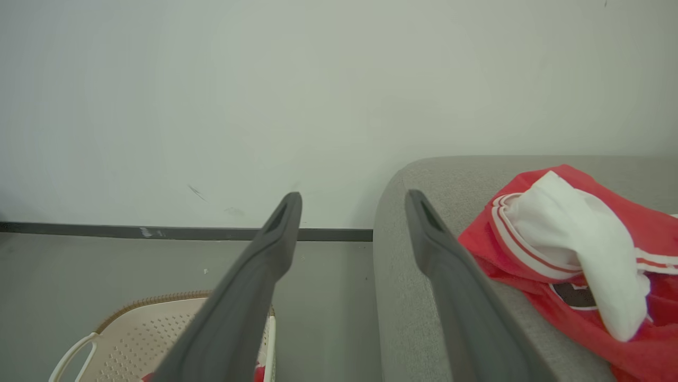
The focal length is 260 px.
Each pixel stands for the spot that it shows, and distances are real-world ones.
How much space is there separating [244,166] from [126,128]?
26.5 cm

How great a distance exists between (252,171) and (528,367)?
2.025 ft

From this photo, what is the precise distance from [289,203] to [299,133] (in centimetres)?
47.6

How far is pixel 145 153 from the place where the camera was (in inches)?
23.60

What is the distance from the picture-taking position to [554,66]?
0.443 meters

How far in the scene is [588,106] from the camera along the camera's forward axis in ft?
1.566

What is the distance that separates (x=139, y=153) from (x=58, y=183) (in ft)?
0.971

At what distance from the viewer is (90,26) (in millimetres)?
446

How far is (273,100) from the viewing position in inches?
20.17

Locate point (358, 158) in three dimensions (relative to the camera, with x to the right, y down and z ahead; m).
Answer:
(0.041, -0.071, 0.578)

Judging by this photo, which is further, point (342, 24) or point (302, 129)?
point (302, 129)

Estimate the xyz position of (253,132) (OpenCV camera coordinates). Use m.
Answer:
(-0.180, -0.123, 0.554)

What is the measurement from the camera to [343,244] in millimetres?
735

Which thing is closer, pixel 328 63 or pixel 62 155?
pixel 328 63

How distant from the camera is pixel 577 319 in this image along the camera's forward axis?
0.173 metres

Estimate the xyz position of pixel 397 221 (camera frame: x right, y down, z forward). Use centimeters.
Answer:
(8.1, 4.3, 37.1)

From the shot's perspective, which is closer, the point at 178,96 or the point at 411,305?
the point at 411,305

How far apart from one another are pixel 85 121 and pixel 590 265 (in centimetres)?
84.2

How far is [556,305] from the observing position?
0.613ft

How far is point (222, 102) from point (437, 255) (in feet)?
1.804

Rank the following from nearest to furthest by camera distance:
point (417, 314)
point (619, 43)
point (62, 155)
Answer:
point (417, 314) → point (619, 43) → point (62, 155)

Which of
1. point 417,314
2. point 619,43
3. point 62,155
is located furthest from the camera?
point 62,155

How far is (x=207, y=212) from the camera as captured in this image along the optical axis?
697mm
